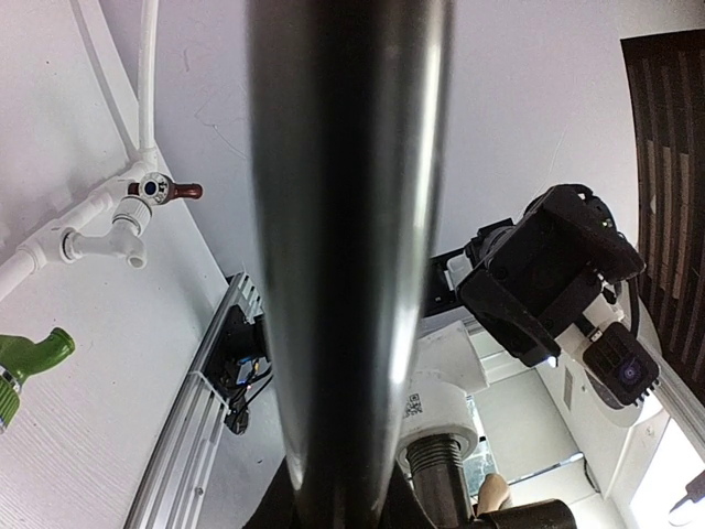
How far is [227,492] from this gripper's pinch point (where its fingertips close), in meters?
0.519

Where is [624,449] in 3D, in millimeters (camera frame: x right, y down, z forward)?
(2971, 2021, 2830)

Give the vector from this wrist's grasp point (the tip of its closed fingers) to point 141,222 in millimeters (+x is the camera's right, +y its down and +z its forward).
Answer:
(-202, -87, 244)

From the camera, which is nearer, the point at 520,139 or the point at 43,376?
the point at 43,376

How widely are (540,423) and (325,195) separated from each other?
5.678 meters

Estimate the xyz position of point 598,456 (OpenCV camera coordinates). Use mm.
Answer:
(3141, 2442, 3414)

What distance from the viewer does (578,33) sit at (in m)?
0.540

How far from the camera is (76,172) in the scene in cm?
40.5

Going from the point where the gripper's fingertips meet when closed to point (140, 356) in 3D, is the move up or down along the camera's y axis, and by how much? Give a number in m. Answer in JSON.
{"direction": "down", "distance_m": 0.078}

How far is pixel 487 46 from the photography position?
0.570m

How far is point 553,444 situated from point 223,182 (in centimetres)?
536.8

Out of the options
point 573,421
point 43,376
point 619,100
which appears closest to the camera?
point 43,376

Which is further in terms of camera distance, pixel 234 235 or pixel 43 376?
pixel 234 235

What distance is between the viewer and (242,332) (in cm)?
63.6

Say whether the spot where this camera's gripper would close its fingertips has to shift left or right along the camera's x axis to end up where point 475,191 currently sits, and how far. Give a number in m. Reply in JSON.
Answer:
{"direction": "right", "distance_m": 0.260}

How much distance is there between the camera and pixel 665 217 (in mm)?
1753

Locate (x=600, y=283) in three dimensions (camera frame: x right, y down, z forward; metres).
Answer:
(0.159, 0.016, 0.193)

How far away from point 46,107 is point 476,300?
540mm

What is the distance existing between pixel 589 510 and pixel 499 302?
539.9 centimetres

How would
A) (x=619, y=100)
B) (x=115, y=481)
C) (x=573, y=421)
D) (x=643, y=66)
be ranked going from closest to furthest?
(x=115, y=481) < (x=619, y=100) < (x=643, y=66) < (x=573, y=421)

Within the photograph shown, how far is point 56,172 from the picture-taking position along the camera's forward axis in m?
0.367

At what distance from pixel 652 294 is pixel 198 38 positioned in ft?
10.032

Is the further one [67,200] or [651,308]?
[651,308]

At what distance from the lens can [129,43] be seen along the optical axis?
0.549 metres

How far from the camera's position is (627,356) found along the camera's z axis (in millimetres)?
188

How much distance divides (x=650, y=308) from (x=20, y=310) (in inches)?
129.14

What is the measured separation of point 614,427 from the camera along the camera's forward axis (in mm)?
2996
